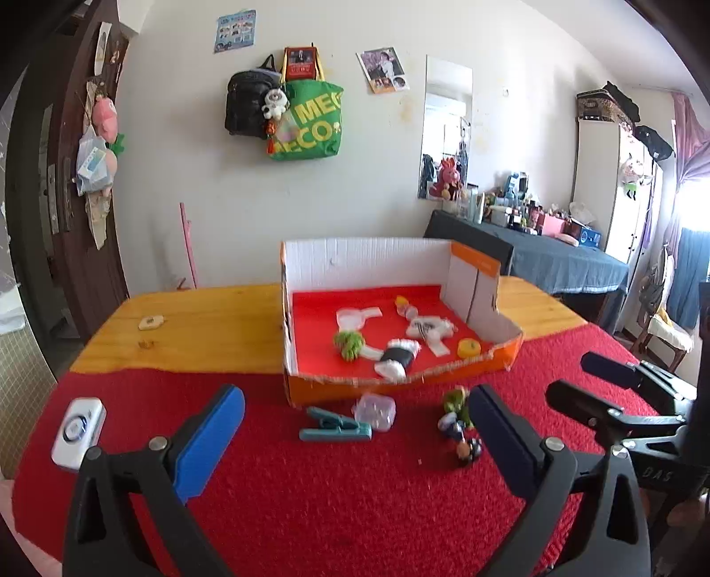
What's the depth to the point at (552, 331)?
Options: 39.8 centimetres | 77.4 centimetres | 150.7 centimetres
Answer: 39.8 centimetres
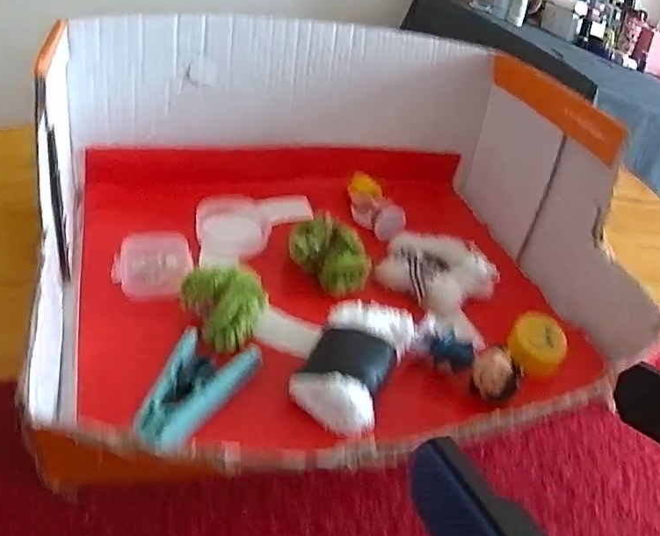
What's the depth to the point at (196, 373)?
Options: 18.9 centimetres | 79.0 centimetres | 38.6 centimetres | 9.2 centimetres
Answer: 18.9 centimetres
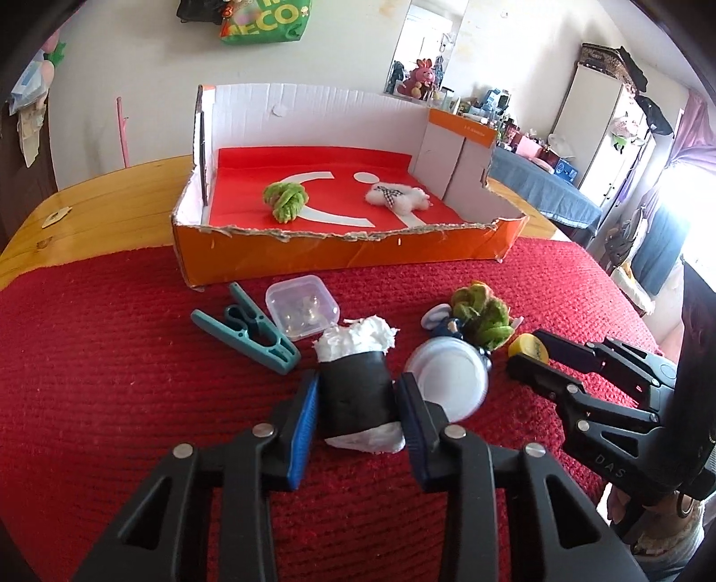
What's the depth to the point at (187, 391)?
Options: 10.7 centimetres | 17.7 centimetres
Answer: 10.7 centimetres
